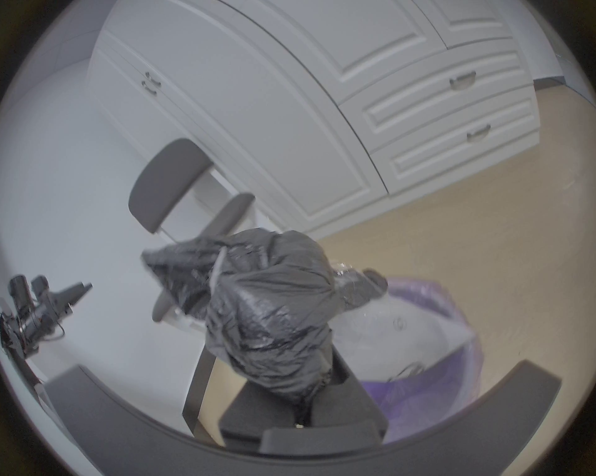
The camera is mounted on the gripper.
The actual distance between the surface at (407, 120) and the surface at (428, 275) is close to 17.8 in.
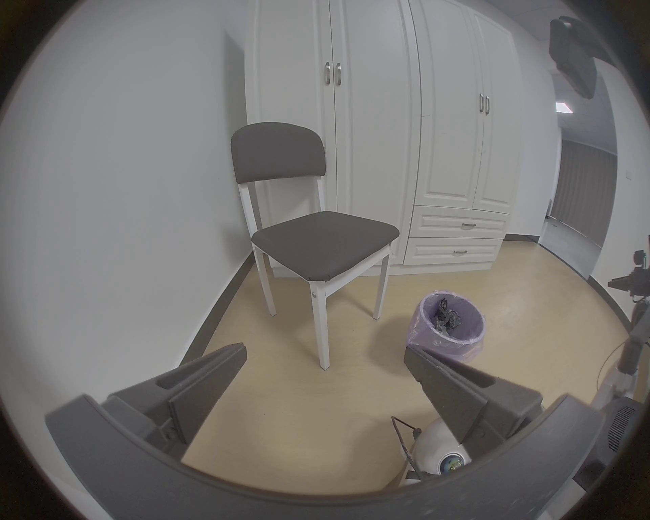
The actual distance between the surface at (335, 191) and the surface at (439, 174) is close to 21.6 in.
